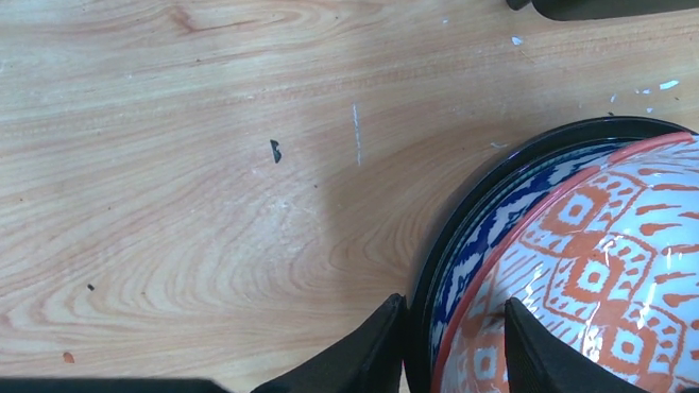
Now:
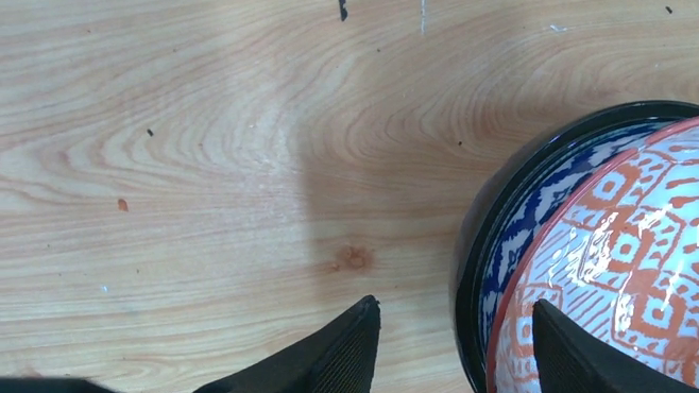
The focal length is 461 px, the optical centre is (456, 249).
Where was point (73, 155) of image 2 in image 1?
[14, 316]
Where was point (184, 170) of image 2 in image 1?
[129, 318]
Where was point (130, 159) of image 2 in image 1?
[72, 314]
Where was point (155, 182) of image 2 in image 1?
[100, 332]
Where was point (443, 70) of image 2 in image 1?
[383, 198]
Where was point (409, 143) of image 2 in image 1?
[355, 271]
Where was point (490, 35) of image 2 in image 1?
[429, 159]
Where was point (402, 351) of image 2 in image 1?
out of view
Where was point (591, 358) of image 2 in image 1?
on the gripper
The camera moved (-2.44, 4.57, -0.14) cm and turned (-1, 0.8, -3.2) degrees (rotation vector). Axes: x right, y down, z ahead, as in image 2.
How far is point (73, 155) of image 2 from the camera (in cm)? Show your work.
Match in image 1: (14, 316)
Lens distortion: small
Without the rotation = (14, 316) rotated by (1, -0.8, 3.2) degrees = (-1, 283)
Disparity in y = 283 − 155 = 128 px
Pixels from centre = 283 − 249 = 34 px
Depth = (focal length × move down − pixels from centre × move ahead) ÷ disparity = (461 × 4.57 − 34 × (-0.14)) ÷ 128 = (2106.77 − (-4.76)) ÷ 128 = 2111.53 ÷ 128 = 16.5 cm
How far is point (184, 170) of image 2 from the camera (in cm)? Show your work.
Match in image 1: (129, 318)
Lens distortion: small
Without the rotation = (129, 318) rotated by (1, -0.8, 3.2) degrees = (117, 292)
Disparity in y = 292 − 170 = 122 px
Pixels from centre = 292 − 249 = 43 px
Depth = (focal length × move down − pixels from centre × move ahead) ÷ disparity = (461 × 4.57 − 43 × (-0.14)) ÷ 122 = (2106.77 − (-6.02)) ÷ 122 = 2112.79 ÷ 122 = 17.3 cm
